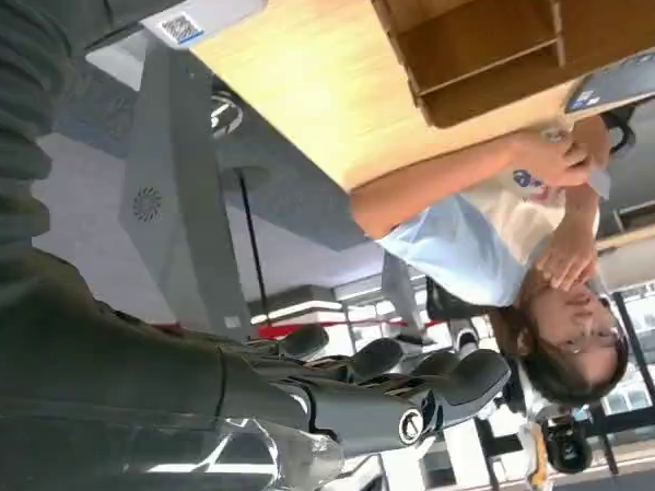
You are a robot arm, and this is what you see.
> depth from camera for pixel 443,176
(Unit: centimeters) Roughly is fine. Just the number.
75
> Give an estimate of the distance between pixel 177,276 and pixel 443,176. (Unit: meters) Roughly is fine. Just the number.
0.75
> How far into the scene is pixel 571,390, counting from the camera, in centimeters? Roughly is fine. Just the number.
83
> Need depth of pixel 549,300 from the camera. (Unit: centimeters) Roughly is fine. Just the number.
87
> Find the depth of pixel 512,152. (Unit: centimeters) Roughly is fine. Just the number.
72
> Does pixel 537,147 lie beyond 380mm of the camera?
yes
